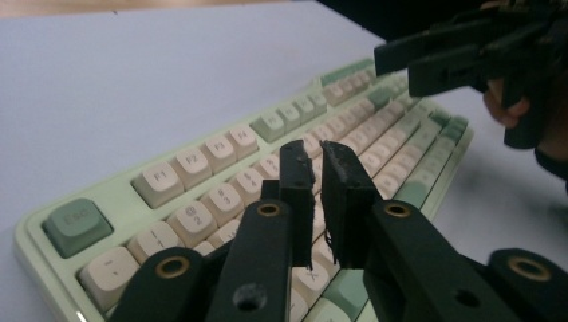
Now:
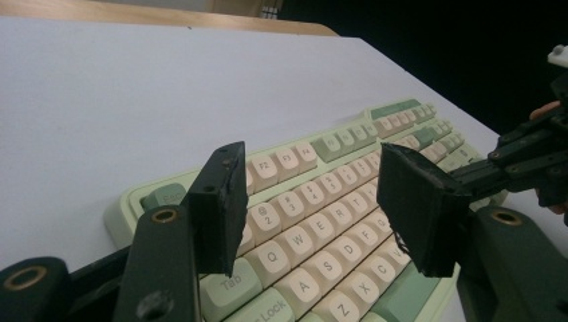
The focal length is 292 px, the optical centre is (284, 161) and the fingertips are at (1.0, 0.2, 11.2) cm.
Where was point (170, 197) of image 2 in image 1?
[73, 216]
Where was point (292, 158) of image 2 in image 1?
[226, 146]
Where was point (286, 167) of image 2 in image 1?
[218, 156]
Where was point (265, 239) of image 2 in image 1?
[197, 241]
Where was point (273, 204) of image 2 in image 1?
[204, 201]
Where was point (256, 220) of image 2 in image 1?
[183, 223]
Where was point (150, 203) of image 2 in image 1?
[51, 226]
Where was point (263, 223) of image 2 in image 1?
[191, 224]
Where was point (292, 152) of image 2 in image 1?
[226, 138]
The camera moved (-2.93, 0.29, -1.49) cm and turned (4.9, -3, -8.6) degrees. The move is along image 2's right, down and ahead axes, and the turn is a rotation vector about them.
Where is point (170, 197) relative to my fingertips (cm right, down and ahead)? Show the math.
Match in image 1: (73, 216)
Lens distortion: small
Without the rotation = (73, 216) rotated by (-4.9, 3, 8.6) degrees = (85, 209)
Shift in x = 85 - 170 = -85 px
Pixels from centre = 85 - 284 = -199 px
Depth = (focal length × move right - pixels from centre × move ahead) / shift = (292 × (-2.93) - (-199) × (-1.49)) / (-85) = (-855.56 - 296.51) / (-85) = -1152.07 / (-85) = 13.6 cm
Right of the camera = (x - centre x) × depth / focal length = (170 - 284) × 13.6 / 292 = -5.3 cm
Down from the camera = (y - centre y) × depth / focal length = (197 - 161) × 13.6 / 292 = 1.7 cm
Offset = (right, down, depth) - fingertips = (-5.3, 1.7, 13.6) - (1.0, 0.2, 11.2) = (-6.3, 1.5, 2.4) cm
Between the fingers? no
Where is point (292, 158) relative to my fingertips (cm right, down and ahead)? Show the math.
Match in image 1: (226, 146)
Lens distortion: small
Without the rotation = (226, 146) rotated by (-4.9, 3, 8.6) degrees = (243, 164)
Shift in x = 243 - 292 = -49 px
Pixels from centre = 243 - 284 = -41 px
Depth = (focal length × move right - pixels from centre × move ahead) / shift = (292 × (-2.93) - (-41) × (-1.49)) / (-49) = (-855.56 - 61.09) / (-49) = -916.65 / (-49) = 18.7 cm
Right of the camera = (x - centre x) × depth / focal length = (292 - 284) × 18.7 / 292 = 0.5 cm
Down from the camera = (y - centre y) × depth / focal length = (158 - 161) × 18.7 / 292 = -0.2 cm
Offset = (right, down, depth) - fingertips = (0.5, -0.2, 18.7) - (1.0, 0.2, 11.2) = (-0.5, -0.4, 7.5) cm
Between the fingers? no
